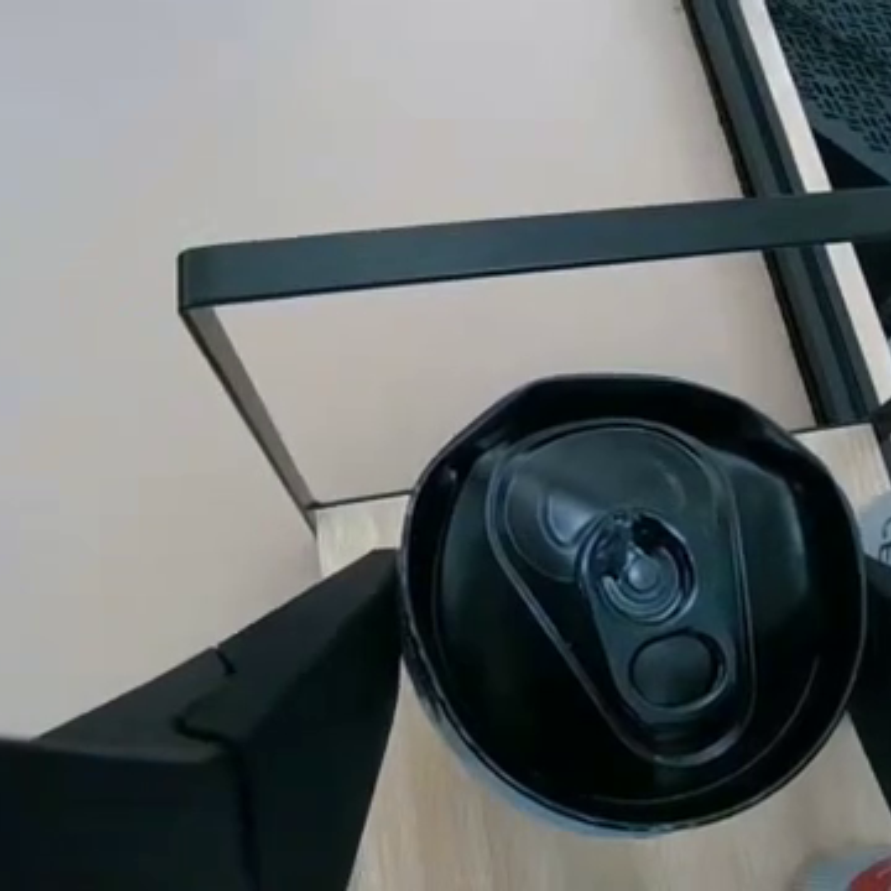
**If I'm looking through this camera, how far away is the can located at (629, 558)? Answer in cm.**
9.3 centimeters.

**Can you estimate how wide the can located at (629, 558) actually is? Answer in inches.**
2.1 inches.

